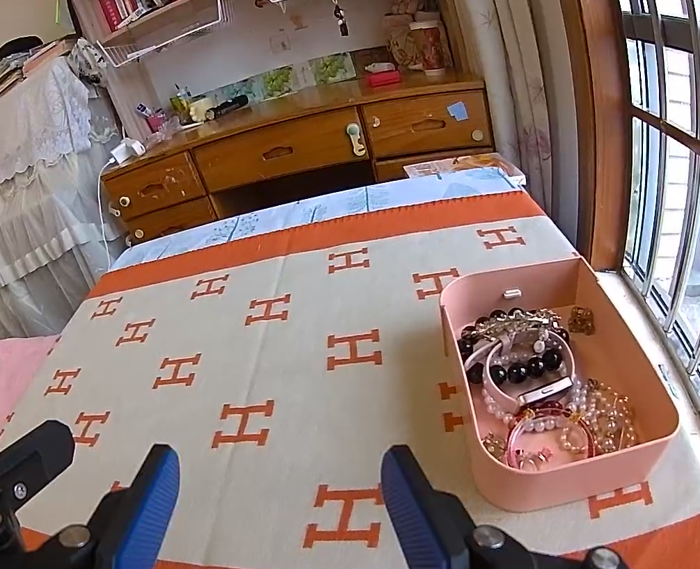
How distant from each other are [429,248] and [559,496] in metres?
0.31

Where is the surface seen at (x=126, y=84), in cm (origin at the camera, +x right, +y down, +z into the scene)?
(-79.1, -79.0, 132.0)

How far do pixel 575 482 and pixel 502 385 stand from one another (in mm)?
97

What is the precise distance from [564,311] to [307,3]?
148.9 cm

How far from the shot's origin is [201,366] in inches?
14.88

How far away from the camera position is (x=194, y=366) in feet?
1.25

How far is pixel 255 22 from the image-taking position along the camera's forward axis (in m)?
1.37

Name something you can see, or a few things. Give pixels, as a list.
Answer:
- pink tray [648,440]

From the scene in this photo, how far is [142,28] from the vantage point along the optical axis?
1195mm

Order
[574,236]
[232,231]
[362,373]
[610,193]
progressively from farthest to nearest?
[574,236], [610,193], [232,231], [362,373]

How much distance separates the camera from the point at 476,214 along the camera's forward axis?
51.1 cm

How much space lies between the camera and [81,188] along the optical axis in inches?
47.91

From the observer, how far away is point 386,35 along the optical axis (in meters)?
1.35

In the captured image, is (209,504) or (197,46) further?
(197,46)

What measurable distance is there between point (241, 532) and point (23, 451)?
0.17 meters

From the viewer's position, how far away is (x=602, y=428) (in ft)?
0.75

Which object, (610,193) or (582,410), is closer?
(582,410)

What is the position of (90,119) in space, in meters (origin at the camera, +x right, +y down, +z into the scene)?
(-0.885, -0.626, 1.233)
